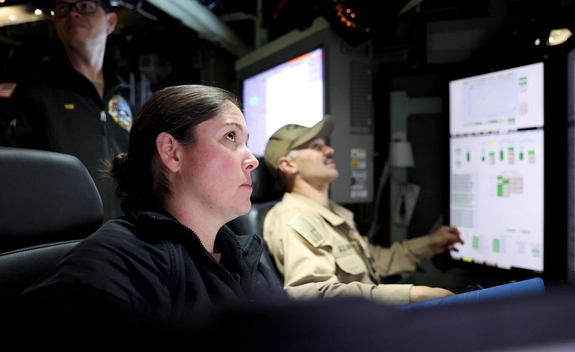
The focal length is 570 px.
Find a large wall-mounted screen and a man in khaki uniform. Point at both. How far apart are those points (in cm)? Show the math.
Large wall-mounted screen: at (283, 97), depth ≈ 182.4 cm
Man in khaki uniform: at (334, 231), depth ≈ 187.9 cm
Gap across the image ≈ 46.8 cm
Depth gap = 187.9 - 182.4 = 5.5 cm
Distance = √(gap across the image² + depth gap²) = √(46.8² + 5.5²) = 47.1 cm
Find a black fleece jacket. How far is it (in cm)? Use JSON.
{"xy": [150, 278], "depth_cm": 105.1}
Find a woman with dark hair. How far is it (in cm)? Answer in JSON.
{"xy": [167, 227], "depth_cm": 114.6}
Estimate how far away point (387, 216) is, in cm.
252.8
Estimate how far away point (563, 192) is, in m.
1.821
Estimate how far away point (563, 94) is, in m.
1.819
